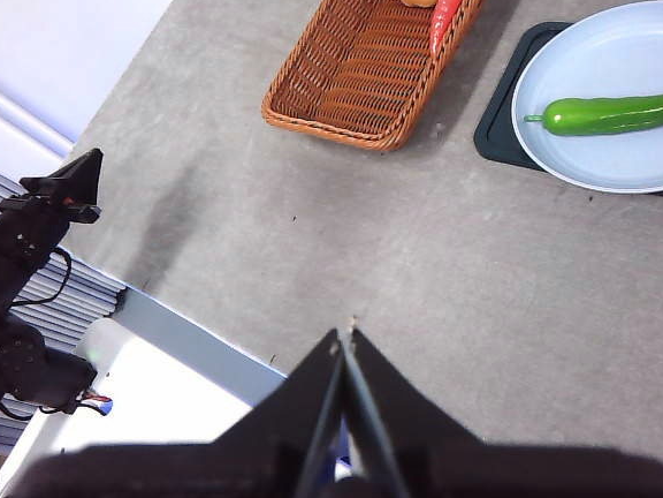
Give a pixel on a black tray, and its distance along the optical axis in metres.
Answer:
[497, 113], 0.507 metres

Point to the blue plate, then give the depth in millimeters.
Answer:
[611,163], 434 millimeters

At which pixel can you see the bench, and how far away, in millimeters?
(451, 277), 465 millimeters

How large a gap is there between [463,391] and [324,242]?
210 millimetres

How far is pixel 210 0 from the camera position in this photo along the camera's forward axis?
2.774 ft

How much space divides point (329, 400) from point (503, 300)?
36.7 centimetres

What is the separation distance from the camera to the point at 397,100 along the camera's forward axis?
1.832 feet

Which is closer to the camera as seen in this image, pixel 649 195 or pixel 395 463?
pixel 395 463

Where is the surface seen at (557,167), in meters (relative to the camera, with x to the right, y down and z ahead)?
(0.196, -0.071, 0.447)

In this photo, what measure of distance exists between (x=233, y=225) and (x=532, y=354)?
36.4 cm

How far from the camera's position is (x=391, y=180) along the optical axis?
0.538m

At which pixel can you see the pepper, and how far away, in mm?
(622, 113), 418 mm

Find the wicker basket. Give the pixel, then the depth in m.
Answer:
[359, 87], 0.595 m

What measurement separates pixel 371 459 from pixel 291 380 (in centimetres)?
2.0

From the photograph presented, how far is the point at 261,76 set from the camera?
27.81 inches

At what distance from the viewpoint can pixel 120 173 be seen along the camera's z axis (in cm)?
76.7

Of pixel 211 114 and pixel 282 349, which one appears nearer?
pixel 282 349

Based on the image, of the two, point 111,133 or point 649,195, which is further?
point 111,133

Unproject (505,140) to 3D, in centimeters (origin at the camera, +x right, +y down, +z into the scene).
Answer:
(16.6, -10.4, 49.0)

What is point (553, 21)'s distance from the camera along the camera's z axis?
525 mm

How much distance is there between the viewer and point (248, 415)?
0.289ft

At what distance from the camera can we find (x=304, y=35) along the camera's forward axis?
0.591m
